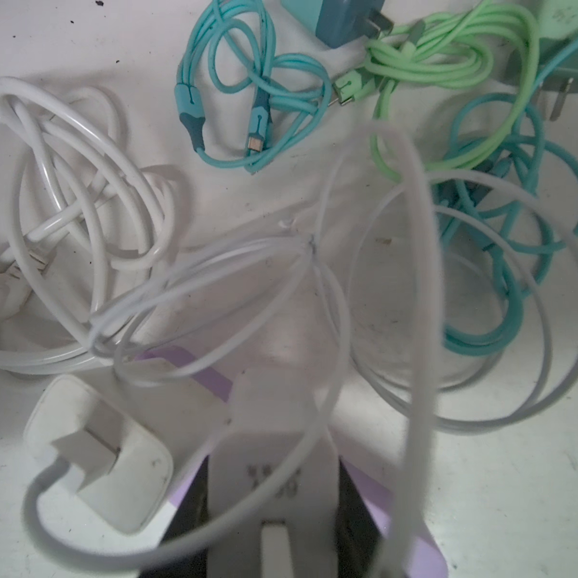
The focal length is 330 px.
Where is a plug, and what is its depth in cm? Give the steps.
Pixel: (339, 20)
Endpoints: (302, 24), (392, 24)
Span in the image = 392 - 302 = 90 px
True span ~ 4.8 cm
Distance from the camera = focal length * true span / span in the image = 330 * 4.8 / 90 = 17.6 cm
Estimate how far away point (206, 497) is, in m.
0.08
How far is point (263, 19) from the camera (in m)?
0.18
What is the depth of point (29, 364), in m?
0.17
